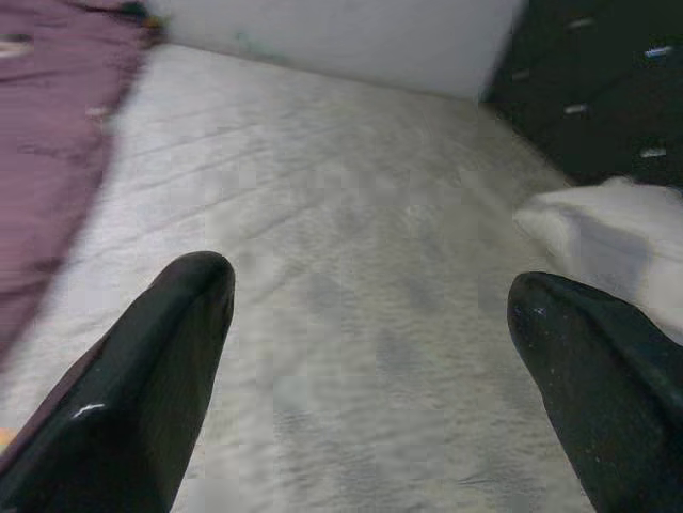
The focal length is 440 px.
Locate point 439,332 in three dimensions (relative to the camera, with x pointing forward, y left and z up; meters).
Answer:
(0.605, -0.128, -0.106)

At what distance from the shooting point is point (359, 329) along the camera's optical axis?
568mm

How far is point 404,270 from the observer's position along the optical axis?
693 millimetres

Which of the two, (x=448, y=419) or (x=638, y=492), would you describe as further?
(x=448, y=419)

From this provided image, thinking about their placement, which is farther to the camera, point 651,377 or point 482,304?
point 482,304

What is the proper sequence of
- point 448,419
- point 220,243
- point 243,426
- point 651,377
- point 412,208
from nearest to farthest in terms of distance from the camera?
point 651,377 → point 243,426 → point 448,419 → point 220,243 → point 412,208

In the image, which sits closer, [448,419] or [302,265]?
[448,419]

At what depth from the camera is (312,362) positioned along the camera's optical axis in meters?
0.510

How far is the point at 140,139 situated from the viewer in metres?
0.793

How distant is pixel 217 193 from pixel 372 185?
31.7 centimetres

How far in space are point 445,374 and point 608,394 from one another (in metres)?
0.504

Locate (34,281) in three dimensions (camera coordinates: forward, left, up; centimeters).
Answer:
(47.6, 34.5, -2.7)

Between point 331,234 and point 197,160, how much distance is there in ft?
0.948

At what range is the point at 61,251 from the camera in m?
0.529

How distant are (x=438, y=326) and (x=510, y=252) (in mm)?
304

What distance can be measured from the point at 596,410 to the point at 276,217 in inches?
26.31

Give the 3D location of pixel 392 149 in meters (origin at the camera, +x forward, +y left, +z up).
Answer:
(1.049, -0.109, 0.259)

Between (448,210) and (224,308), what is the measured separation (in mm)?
837

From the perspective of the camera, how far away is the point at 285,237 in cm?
68.0

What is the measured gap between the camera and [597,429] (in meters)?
0.071

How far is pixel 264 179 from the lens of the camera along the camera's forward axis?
79.5 cm

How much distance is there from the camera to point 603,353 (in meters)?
0.069

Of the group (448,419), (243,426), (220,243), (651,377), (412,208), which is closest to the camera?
(651,377)
